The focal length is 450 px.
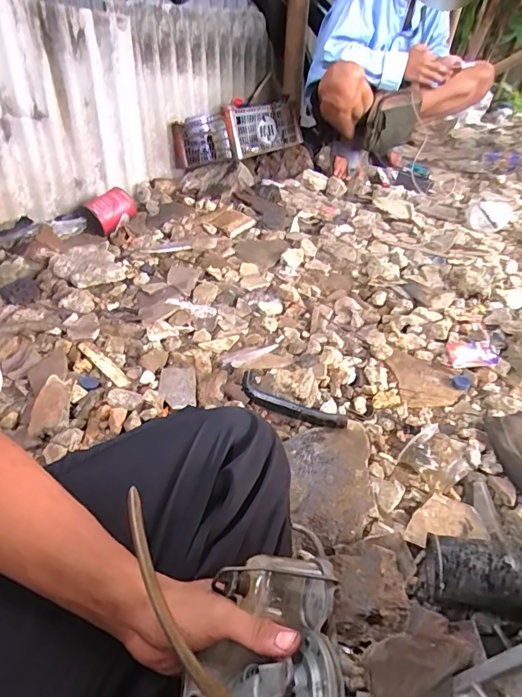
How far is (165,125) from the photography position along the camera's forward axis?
54.52 inches

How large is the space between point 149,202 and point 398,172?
927mm

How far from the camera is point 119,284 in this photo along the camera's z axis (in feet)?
3.48

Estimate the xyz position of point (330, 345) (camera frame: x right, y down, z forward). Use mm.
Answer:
(148, -7, 949)

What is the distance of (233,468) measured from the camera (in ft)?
1.38

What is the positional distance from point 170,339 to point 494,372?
2.144ft

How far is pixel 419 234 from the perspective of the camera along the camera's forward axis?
1352 mm

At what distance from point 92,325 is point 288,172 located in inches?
38.73

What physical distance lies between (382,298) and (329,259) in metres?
0.22

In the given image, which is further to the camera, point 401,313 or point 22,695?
point 401,313

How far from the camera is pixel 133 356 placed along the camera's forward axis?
886 millimetres

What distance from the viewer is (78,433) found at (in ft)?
2.45

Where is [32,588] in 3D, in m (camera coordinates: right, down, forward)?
(-0.185, 0.194, 0.360)

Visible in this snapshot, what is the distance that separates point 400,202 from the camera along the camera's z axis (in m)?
1.48

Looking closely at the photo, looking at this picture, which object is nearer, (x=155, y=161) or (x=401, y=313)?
(x=401, y=313)

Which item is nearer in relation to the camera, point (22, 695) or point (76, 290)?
point (22, 695)

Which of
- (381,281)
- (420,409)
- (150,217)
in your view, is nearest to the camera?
(420,409)

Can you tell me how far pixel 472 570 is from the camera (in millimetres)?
536

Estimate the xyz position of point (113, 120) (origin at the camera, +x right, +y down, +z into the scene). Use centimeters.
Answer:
(-41.1, -63.7, 124.4)

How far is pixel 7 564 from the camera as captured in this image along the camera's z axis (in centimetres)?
35.6

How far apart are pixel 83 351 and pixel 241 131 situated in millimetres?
885

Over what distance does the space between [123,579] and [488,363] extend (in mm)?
798

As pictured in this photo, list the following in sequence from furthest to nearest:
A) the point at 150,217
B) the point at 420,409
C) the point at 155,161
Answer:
1. the point at 155,161
2. the point at 150,217
3. the point at 420,409
